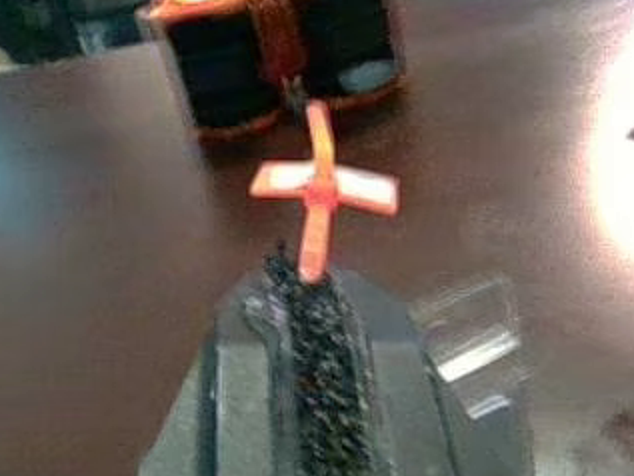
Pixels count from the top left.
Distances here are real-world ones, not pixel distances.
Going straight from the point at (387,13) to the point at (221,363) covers 0.390 m.
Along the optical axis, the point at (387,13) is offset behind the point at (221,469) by 0.374 m.
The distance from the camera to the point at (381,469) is 0.076 m.
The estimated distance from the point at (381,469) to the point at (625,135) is 0.312 m.
